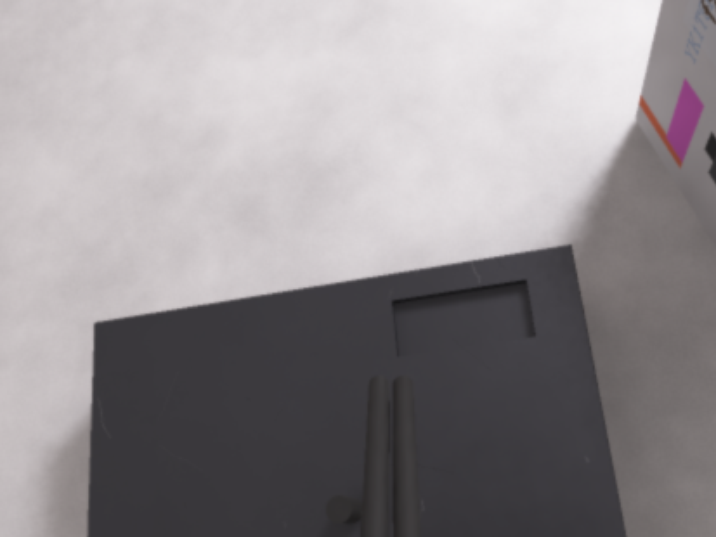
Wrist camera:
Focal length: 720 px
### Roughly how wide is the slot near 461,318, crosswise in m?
Roughly 0.02 m.

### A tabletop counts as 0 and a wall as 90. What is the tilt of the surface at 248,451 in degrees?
Roughly 0 degrees.

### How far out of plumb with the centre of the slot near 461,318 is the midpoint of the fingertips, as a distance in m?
Roughly 0.04 m.

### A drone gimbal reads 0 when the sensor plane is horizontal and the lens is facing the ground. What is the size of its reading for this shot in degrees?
Roughly 25 degrees.

